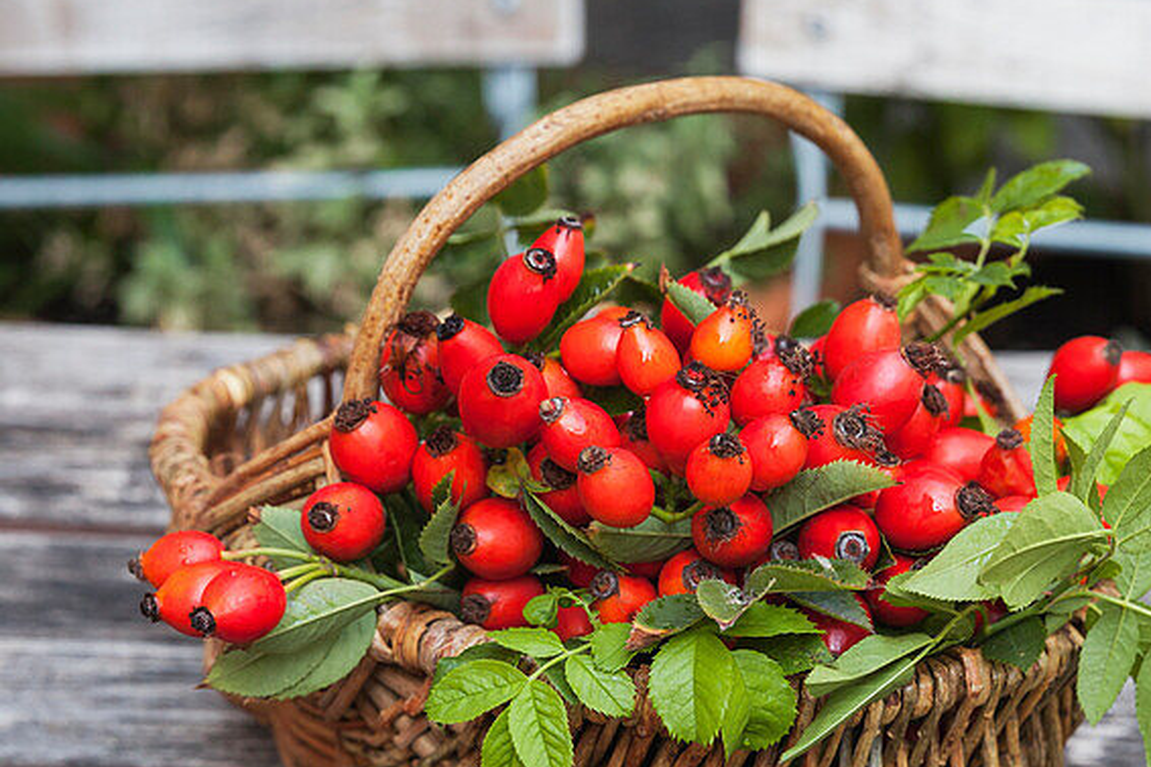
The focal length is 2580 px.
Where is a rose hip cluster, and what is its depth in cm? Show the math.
Location: (637, 452)
Edge pixels: (143, 560), (1119, 371)
Span in the image = √((1119 - 143)² + (560 - 371)²) = 994 px
Actual span ≈ 22.4 cm
Depth = focal length × actual span / span in the image = 2580 × 22.4 / 994 = 58.1 cm
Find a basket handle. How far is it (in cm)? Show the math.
Location: (582, 133)
Edge pixels: (395, 245), (851, 127)
Span in the image = √((851 - 395)² + (245 - 127)²) = 471 px
Actual span ≈ 11.0 cm
Depth = focal length × actual span / span in the image = 2580 × 11.0 / 471 = 60.3 cm
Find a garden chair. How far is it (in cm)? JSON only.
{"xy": [1131, 21], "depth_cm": 113.5}
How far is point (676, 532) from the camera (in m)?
0.571
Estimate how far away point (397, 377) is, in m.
0.604
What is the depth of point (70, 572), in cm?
77.2
